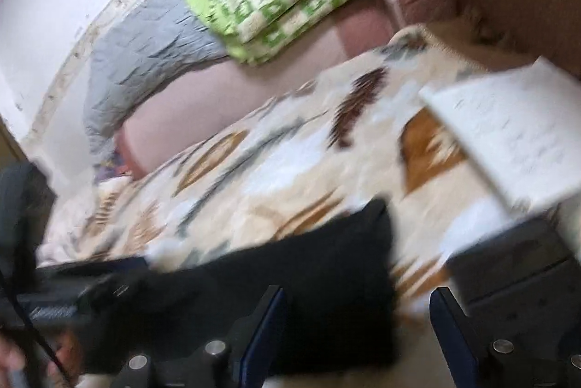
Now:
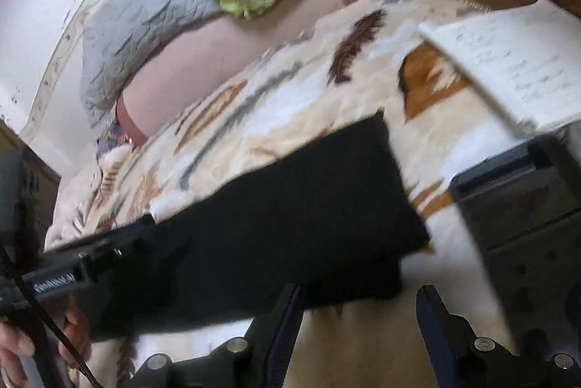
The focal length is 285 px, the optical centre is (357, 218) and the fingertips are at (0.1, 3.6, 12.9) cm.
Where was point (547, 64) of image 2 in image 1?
[544, 134]
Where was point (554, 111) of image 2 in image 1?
[547, 187]
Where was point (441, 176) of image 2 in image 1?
[438, 253]
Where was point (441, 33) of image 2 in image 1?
[441, 99]
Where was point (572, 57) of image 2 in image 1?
[568, 125]
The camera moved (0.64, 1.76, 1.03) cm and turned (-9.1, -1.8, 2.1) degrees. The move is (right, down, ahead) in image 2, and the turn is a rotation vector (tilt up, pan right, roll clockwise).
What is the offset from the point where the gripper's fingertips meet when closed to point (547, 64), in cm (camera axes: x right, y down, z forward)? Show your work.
Same point in image 1: (544, 134)
Lens distortion: too large to triangulate
Depth ~ 16.2 cm
Right of the camera ~ 15.0 cm
Down from the camera ~ -12.1 cm
From the fingertips = (right, down, depth) - fingertips = (15.0, -12.1, 16.2) - (0.1, 3.6, 12.9) = (14.9, -15.7, 3.3) cm
Is that point where the fingertips would close? no
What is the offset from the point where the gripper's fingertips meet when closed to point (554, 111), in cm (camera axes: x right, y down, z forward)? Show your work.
Same point in image 1: (547, 187)
Lens distortion: too large to triangulate
Depth ~ 14.0 cm
Right of the camera ~ 12.5 cm
Down from the camera ~ -6.8 cm
From the fingertips = (right, down, depth) - fingertips = (12.5, -6.8, 14.0) - (0.1, 3.6, 12.9) = (12.4, -10.4, 1.1) cm
Is that point where the fingertips would close? no
